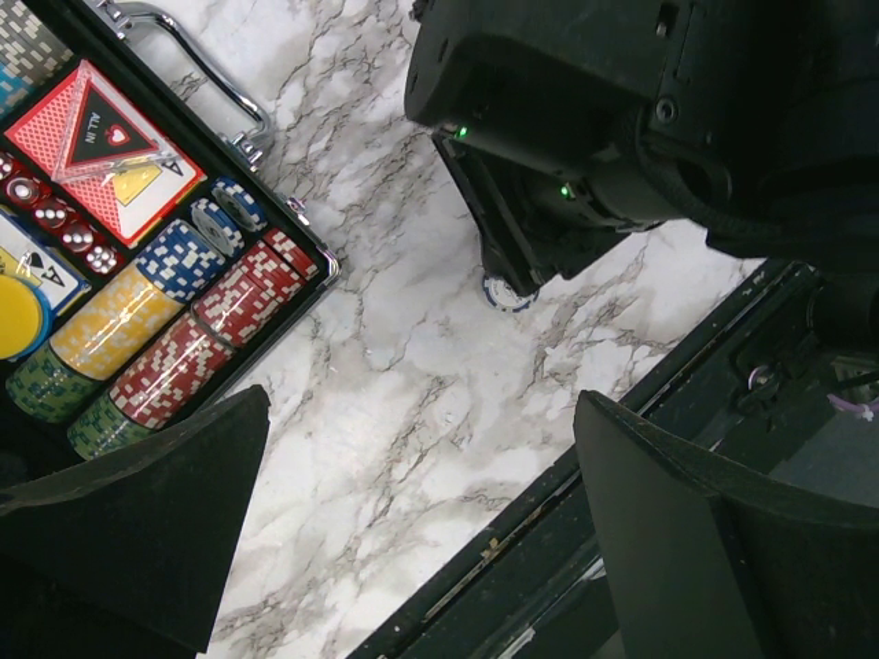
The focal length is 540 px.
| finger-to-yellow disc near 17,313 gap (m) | 0.294 |
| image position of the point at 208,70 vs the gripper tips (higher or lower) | higher |
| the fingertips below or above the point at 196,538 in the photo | above |
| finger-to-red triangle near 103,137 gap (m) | 0.289 |
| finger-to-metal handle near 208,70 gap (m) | 0.316 |
